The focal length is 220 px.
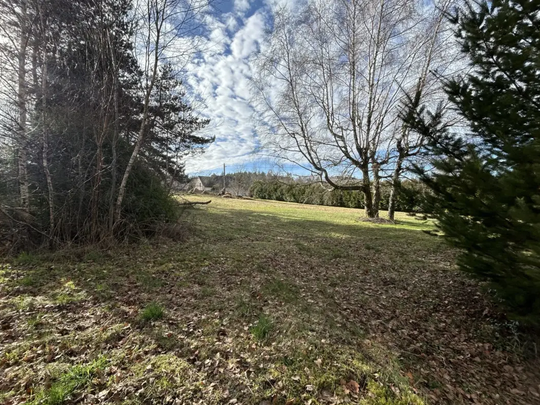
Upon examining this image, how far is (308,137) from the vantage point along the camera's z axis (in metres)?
11.0

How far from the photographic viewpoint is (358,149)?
1105cm

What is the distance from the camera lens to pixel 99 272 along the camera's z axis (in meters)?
4.08

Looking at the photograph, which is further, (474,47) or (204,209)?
(204,209)

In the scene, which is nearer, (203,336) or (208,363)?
(208,363)

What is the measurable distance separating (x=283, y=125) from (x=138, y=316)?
1008 cm

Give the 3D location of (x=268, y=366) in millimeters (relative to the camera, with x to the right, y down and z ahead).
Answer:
(-25, 1710, 2276)

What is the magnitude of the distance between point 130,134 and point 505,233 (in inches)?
352

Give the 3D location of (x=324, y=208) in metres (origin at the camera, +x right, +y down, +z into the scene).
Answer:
(5.70, 0.67, 23.63)

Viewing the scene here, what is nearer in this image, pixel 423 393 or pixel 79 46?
pixel 423 393

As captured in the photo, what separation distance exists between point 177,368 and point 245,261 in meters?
3.17

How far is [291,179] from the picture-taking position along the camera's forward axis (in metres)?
13.6

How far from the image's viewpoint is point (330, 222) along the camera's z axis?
12.2 meters

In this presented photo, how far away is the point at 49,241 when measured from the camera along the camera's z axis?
15.4 ft

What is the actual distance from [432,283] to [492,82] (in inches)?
141

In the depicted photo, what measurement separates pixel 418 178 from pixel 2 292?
6585 mm

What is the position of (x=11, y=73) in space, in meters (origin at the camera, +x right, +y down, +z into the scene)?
(-5.51, -2.75, 4.34)

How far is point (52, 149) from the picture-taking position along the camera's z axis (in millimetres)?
4756

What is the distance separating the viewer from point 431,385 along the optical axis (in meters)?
2.22

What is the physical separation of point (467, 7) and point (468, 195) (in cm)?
279

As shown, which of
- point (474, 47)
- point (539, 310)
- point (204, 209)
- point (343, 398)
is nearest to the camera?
point (343, 398)

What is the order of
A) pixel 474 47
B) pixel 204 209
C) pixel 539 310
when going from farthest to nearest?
pixel 204 209
pixel 474 47
pixel 539 310

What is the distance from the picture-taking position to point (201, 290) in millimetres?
3753
